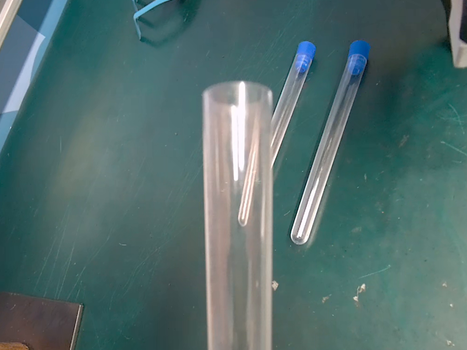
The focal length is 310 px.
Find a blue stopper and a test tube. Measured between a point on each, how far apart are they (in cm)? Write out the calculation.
Blue stopper: pixel (358, 48), depth ≈ 24.7 cm
Test tube: pixel (309, 206), depth ≈ 24.0 cm
Difference across the image ≈ 12.5 cm
Depth difference = 24.7 - 24.0 = 0.7 cm
Straight-line distance = √(difference across the image² + depth difference²) = √(12.5² + 0.7²) = 12.5 cm
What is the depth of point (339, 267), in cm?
22.2
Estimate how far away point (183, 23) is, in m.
0.352
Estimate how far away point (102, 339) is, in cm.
28.5
